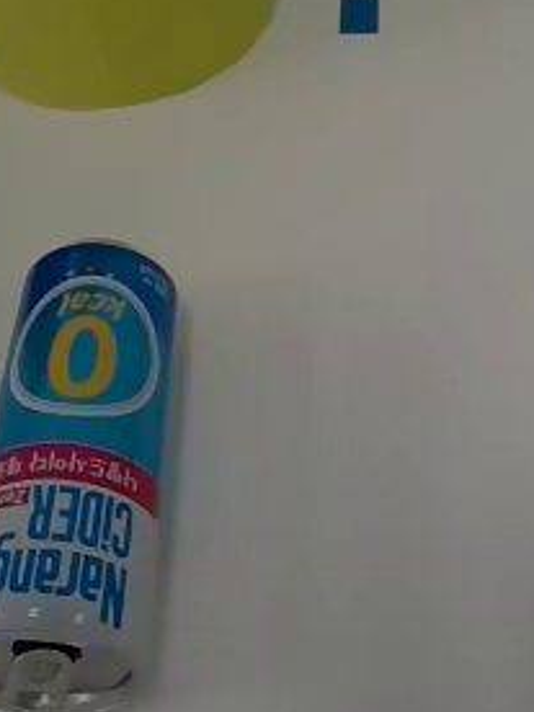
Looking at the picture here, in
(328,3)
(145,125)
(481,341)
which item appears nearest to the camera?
(481,341)

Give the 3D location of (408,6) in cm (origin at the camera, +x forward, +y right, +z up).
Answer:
(48.8, 7.1, 17.4)

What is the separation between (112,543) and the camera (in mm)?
274

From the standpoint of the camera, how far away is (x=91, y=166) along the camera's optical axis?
431 millimetres

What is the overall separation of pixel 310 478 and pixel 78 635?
0.101 metres

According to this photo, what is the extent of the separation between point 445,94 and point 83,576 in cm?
27.8

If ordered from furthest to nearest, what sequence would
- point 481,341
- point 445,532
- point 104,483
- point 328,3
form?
point 328,3 → point 481,341 → point 445,532 → point 104,483

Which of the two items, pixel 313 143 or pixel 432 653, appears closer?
pixel 432 653

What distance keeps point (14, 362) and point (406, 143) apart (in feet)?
0.661

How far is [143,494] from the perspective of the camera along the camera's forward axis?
11.47 inches

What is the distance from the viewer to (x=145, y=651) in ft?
0.901

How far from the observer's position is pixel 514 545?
0.315 meters

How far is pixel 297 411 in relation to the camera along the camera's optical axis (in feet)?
1.143

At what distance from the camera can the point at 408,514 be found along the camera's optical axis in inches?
12.71

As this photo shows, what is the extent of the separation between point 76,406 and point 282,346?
9.5cm

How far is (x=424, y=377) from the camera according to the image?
353mm

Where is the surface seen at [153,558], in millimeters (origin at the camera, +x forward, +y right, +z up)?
(291, -31, -55)

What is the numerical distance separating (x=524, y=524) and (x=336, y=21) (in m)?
0.274

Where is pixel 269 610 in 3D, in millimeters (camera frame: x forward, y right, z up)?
(308, 1, -72)

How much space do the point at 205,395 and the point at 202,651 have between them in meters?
0.087

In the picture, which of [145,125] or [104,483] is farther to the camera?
[145,125]

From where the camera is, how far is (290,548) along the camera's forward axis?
0.319m

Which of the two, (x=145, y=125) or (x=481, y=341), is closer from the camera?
(x=481, y=341)
